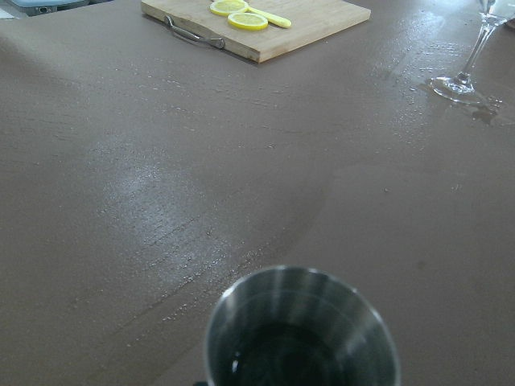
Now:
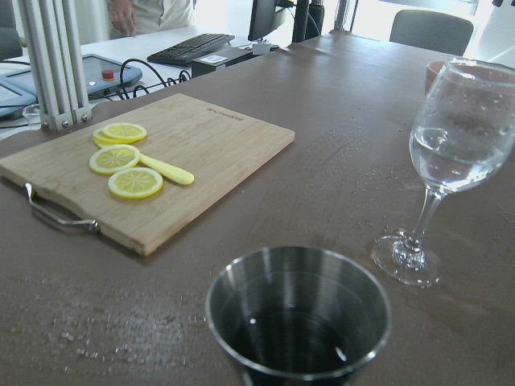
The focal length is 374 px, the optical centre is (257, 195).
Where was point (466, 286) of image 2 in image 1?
[502, 108]
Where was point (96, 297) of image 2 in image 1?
[228, 76]
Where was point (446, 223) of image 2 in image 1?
[494, 78]
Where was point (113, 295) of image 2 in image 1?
[240, 77]
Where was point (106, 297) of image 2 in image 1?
[235, 78]
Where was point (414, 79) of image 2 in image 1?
out of view
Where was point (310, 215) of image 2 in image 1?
[381, 60]
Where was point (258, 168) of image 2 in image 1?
[339, 31]
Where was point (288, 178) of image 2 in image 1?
[364, 39]
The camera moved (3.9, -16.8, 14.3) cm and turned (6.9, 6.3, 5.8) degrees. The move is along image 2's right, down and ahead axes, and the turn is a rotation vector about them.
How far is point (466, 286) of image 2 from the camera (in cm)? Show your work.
In image 1: (502, 108)
Lens distortion: small
With the camera's turn undone = (502, 108) rotated by (-6.9, -6.3, -5.8) degrees = (435, 138)
Shift in y = 138 - 286 = -148 px
Pixels from centre = 138 - 195 = -57 px
Depth = (focal length * move down - pixels from centre * move ahead) / shift = (374 * (-16.8) - (-57) * 14.3) / (-148) = (-6283.2 - (-815.1)) / (-148) = -5468.1 / (-148) = 36.9 cm
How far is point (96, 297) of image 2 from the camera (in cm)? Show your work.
In image 1: (228, 76)
Lens distortion: small
With the camera's turn undone = (228, 76) rotated by (-6.9, -6.3, -5.8) degrees = (178, 128)
Shift in y = 128 - 297 = -169 px
Pixels from centre = 128 - 195 = -67 px
Depth = (focal length * move down - pixels from centre * move ahead) / shift = (374 * (-16.8) - (-67) * 14.3) / (-169) = (-6283.2 - (-958.1)) / (-169) = -5325.1 / (-169) = 31.5 cm
